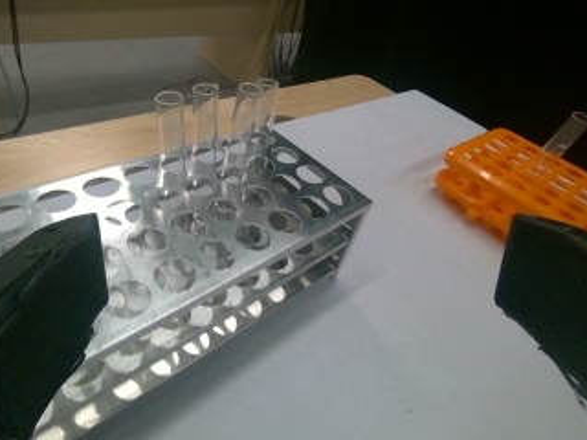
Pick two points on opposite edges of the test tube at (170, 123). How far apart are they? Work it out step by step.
Actual size ≈ 4.9 cm
Endpoints: (169, 90), (172, 176)
Size in the image = √((172 − 169)² + (176 − 90)²) = 86 px
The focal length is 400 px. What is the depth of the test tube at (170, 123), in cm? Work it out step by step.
Depth = focal length × actual size / size in the image = 400 × 4.9 / 86 = 22.8 cm
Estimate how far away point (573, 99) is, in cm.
95.1
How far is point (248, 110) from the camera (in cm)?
24.9
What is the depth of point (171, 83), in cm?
194.4
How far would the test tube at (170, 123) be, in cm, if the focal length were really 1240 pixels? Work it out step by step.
Depth = focal length × actual size / size in the image = 1240 × 4.9 / 86 = 70.7 cm
